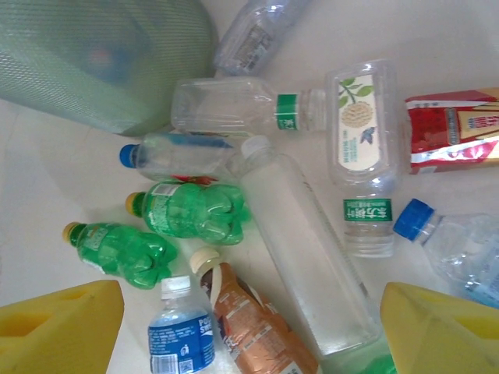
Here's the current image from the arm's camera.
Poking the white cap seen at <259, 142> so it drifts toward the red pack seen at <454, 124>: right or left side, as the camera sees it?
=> left
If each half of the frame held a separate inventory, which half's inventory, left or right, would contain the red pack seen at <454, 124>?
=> right
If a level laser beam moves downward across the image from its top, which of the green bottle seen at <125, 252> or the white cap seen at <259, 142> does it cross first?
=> the white cap
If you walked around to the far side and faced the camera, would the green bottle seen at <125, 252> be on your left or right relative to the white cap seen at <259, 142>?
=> right
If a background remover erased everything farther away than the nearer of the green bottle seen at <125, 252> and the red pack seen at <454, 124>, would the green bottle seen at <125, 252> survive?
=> no
